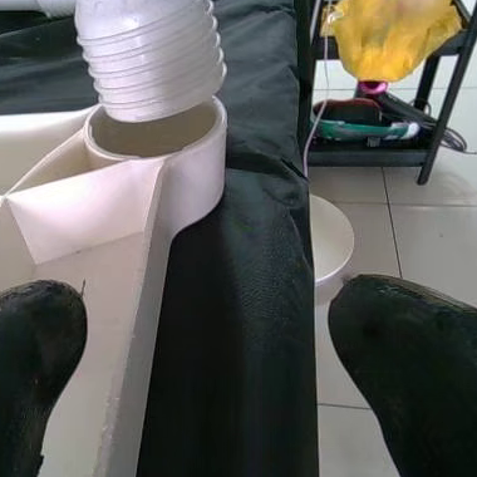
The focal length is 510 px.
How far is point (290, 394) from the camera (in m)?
0.166
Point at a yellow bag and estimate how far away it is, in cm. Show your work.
Pixel: (392, 20)
Endpoints: (323, 28), (458, 28)
Size in pixels = 458 - 323 = 135 px
Physical size ≈ 22.7 cm
Depth = focal length · physical size / size in pixels = 510 · 22.7 / 135 = 85.8 cm
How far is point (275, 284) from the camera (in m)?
0.201
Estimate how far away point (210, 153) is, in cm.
21.3
